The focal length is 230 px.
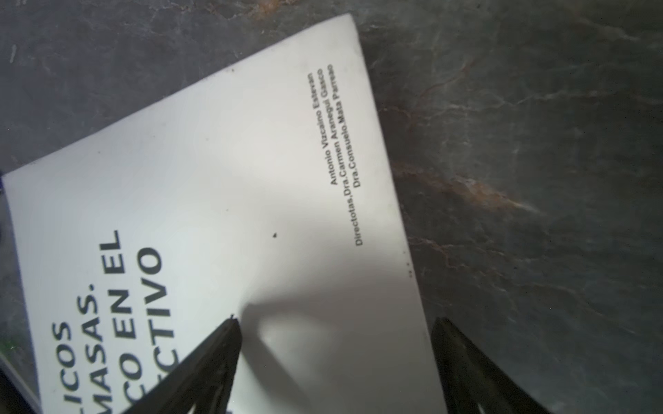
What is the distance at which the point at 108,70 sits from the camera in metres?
0.180

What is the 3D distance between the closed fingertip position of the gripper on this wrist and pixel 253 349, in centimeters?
3.4

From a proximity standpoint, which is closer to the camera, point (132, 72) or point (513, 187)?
point (513, 187)

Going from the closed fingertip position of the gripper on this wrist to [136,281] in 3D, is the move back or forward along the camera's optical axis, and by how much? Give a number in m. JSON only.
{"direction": "forward", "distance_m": 0.019}

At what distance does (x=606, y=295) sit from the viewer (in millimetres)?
100

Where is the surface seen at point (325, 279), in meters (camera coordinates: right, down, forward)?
(-0.004, 0.028, 0.088)

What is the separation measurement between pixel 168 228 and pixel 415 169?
122 millimetres

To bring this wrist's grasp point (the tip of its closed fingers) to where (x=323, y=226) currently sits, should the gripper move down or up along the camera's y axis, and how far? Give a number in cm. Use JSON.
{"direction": "up", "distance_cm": 4.1}

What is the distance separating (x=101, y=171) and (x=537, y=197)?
212 mm

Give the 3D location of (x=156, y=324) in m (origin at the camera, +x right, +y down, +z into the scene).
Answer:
(-0.085, 0.056, 0.111)

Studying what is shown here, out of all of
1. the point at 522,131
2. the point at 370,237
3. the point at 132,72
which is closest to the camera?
the point at 370,237

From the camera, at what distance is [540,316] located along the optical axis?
0.346ft

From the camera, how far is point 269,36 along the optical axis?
144 mm

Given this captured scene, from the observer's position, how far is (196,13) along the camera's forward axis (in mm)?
159

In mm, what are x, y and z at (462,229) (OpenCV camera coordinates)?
(63, 14, 114)

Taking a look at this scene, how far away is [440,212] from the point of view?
0.117m

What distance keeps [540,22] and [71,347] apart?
0.938 feet

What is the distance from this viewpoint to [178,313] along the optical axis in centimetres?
10.7

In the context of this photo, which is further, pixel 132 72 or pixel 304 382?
pixel 132 72

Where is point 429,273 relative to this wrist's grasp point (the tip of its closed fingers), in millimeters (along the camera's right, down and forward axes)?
(49, -16, 23)

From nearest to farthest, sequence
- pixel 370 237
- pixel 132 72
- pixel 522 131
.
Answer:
1. pixel 370 237
2. pixel 522 131
3. pixel 132 72

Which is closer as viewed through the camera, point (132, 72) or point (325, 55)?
point (325, 55)

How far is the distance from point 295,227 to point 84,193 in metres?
0.121

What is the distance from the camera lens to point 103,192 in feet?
0.387

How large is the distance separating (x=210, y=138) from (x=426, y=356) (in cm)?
11.5

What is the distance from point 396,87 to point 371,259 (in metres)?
0.088

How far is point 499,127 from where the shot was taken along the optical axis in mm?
111
